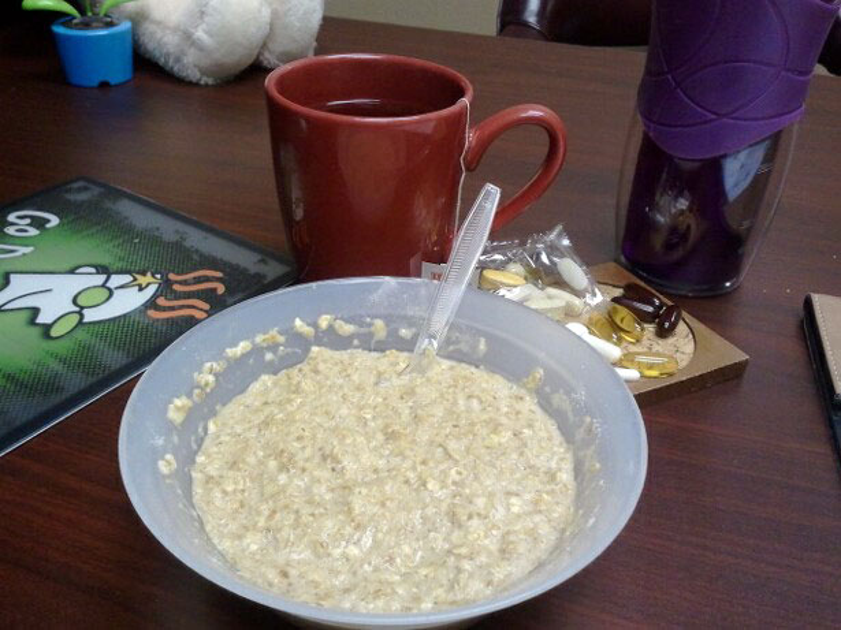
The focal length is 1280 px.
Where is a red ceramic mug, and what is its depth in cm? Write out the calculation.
Location: (383, 161)
Edges: (276, 172), (564, 142)
Span in the image = √((564 − 276)² + (172 − 142)²) = 290 px
Actual span ≈ 13.1 cm
Depth = focal length × actual span ÷ span in the image = 1280 × 13.1 ÷ 290 = 57.8 cm
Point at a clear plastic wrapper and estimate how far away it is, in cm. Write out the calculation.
Location: (540, 275)
Edges: (482, 254), (603, 297)
Span in the image = √((603 − 482)² + (297 − 254)²) = 128 px
Actual span ≈ 6.2 cm
Depth = focal length × actual span ÷ span in the image = 1280 × 6.2 ÷ 128 = 62.0 cm
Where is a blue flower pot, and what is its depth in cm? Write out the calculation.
Location: (95, 53)
Edges: (56, 45), (131, 62)
Span in the image = √((131 − 56)² + (62 − 45)²) = 77 px
Actual span ≈ 5.0 cm
Depth = focal length × actual span ÷ span in the image = 1280 × 5.0 ÷ 77 = 83.1 cm
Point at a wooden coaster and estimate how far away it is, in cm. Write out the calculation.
Location: (699, 361)
Edges: (591, 267), (715, 383)
Span in the image = √((715 − 591)² + (383 − 267)²) = 170 px
Actual span ≈ 7.5 cm
Depth = focal length × actual span ÷ span in the image = 1280 × 7.5 ÷ 170 = 56.5 cm
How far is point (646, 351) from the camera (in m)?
0.569
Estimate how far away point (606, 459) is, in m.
0.476
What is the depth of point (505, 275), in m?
0.610
